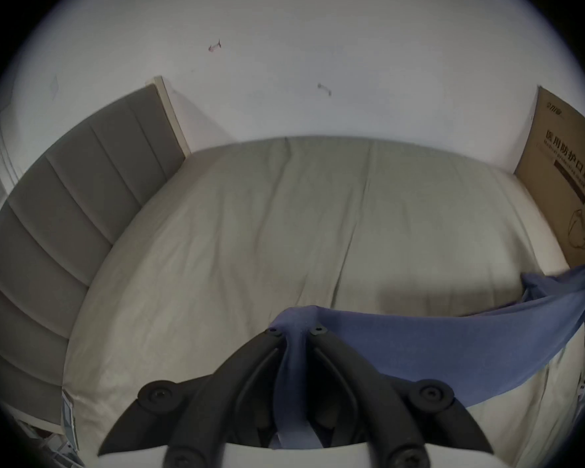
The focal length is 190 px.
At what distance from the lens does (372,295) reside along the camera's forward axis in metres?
0.222

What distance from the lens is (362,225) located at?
0.302m

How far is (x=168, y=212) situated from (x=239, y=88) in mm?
469

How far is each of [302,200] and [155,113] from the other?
64.2 centimetres

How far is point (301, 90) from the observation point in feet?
1.609

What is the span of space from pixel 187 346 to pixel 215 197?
319mm

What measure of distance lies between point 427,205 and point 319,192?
0.227 metres

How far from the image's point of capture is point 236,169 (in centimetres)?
49.1

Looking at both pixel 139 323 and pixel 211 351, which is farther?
pixel 139 323

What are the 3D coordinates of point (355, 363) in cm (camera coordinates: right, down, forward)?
(2.5, 5.2, 6.1)

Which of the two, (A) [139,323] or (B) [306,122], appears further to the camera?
(B) [306,122]

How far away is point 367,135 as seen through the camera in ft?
1.830

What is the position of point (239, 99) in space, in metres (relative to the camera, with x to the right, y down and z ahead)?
(-0.183, -0.472, 0.534)

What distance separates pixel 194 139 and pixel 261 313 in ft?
2.522

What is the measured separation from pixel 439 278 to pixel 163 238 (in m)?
0.522

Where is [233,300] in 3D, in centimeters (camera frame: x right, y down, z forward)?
(-8.1, 9.1, 24.2)

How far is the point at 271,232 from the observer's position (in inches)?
12.43

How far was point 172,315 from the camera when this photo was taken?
0.233 metres

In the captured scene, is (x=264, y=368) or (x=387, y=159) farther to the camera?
(x=387, y=159)

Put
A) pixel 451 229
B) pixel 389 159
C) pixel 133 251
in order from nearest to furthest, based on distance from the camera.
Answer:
pixel 451 229, pixel 133 251, pixel 389 159

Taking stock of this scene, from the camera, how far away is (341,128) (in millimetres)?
566

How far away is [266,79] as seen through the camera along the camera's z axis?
47.4 cm

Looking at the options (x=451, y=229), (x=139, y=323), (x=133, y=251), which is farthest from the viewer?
(x=133, y=251)
